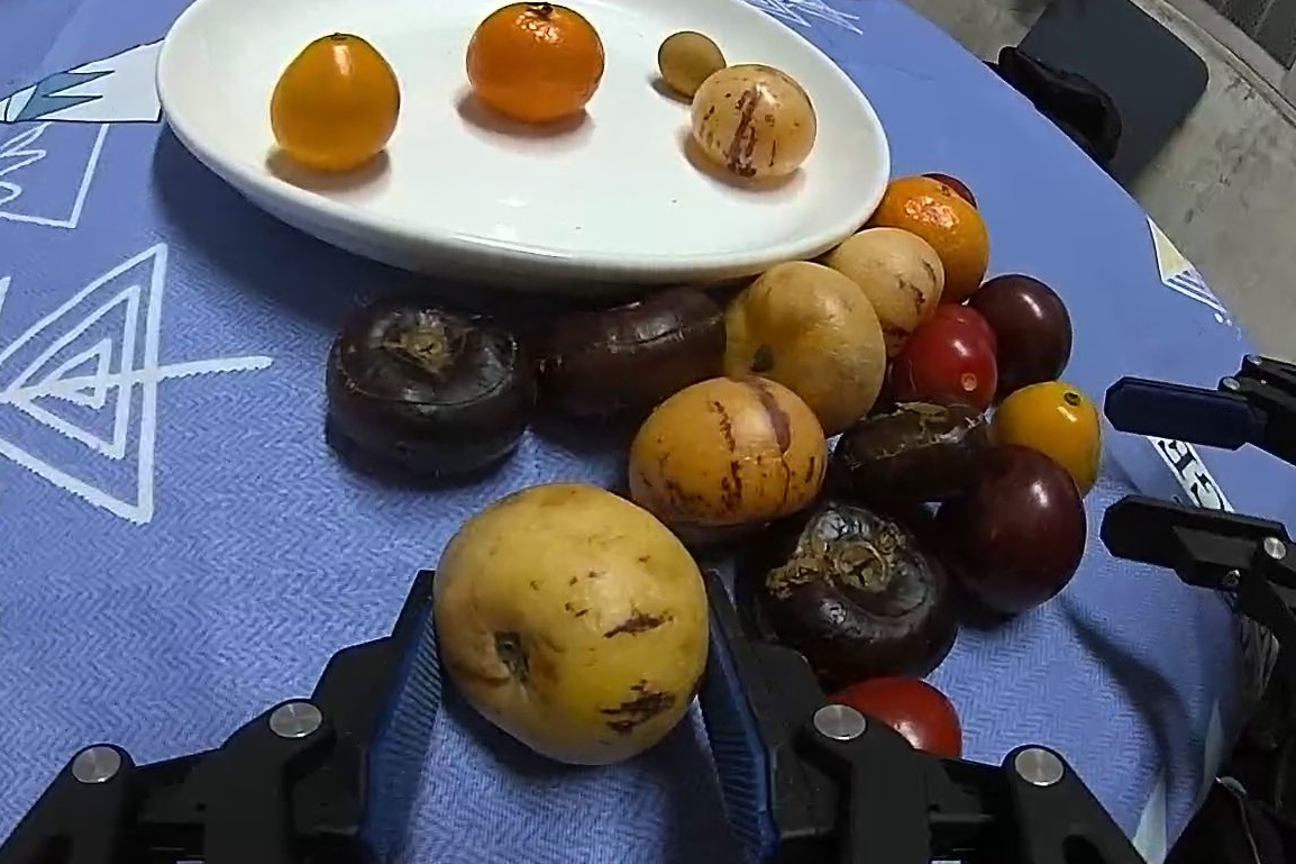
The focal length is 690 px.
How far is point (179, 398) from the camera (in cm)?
14.1
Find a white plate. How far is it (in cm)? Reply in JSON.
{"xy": [608, 200], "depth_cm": 20.3}
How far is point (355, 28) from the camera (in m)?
0.244
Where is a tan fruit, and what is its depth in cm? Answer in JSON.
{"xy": [569, 606], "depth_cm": 8.9}
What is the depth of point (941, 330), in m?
0.160
